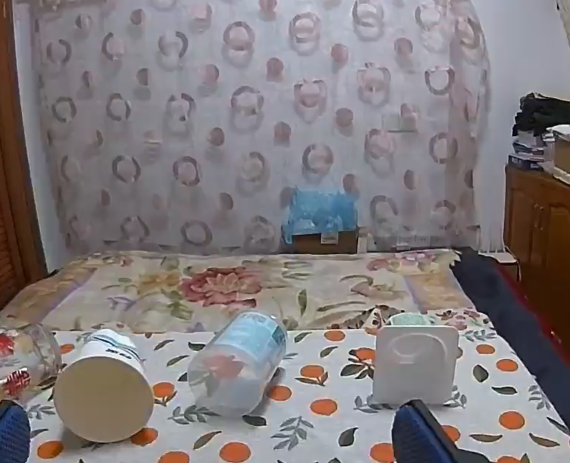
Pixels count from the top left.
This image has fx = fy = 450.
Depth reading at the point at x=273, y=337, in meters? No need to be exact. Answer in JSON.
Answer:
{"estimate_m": 0.3}
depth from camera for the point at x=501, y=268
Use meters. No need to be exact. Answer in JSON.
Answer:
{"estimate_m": 1.3}
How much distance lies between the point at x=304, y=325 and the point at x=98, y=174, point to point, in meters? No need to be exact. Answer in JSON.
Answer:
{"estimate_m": 1.6}
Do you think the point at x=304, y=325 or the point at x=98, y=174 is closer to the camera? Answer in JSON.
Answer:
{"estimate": "point at x=304, y=325"}
